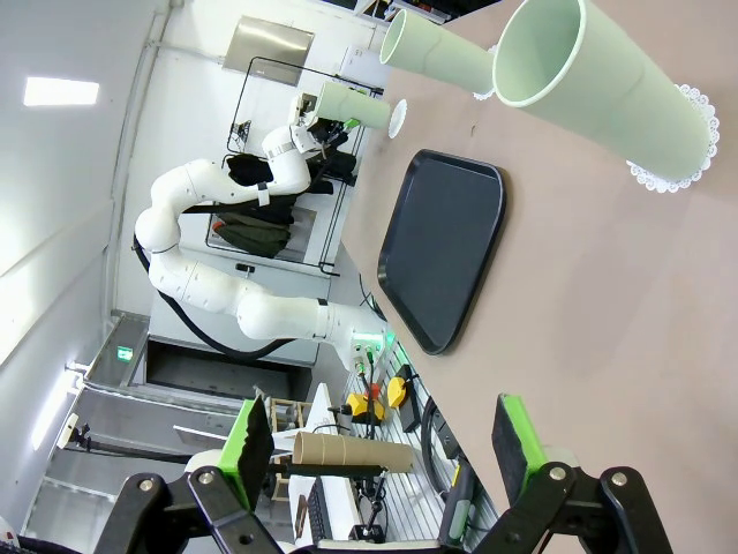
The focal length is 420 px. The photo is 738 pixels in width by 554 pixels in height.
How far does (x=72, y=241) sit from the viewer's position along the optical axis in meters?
2.736

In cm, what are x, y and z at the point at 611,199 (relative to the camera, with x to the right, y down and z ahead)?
(21.2, -8.1, 32.0)

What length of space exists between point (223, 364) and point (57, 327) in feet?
10.419

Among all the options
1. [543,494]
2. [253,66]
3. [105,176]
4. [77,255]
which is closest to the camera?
[543,494]

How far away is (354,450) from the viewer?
0.808 meters

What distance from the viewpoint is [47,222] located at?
2.279 m

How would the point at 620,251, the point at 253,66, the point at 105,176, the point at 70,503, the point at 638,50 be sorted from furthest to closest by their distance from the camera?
the point at 253,66 → the point at 105,176 → the point at 70,503 → the point at 620,251 → the point at 638,50

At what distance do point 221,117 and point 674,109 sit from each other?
428.6 cm

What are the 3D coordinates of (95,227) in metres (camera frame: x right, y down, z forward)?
(-2.491, -0.564, 3.158)

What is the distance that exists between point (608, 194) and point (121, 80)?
12.993ft

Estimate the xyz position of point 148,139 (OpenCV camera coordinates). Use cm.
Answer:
(-228.0, -154.5, 364.5)

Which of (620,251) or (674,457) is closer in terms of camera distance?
(674,457)

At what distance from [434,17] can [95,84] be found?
2624 millimetres

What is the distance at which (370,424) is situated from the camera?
3.329 ft

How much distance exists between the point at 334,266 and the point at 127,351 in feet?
8.145

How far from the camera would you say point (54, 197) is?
2310mm

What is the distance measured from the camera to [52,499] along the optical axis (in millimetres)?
2130

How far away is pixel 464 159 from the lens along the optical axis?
559mm

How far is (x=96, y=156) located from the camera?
285.8 centimetres

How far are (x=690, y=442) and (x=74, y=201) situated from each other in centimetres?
363.3

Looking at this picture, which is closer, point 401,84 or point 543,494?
point 543,494

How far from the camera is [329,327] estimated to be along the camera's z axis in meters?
1.056
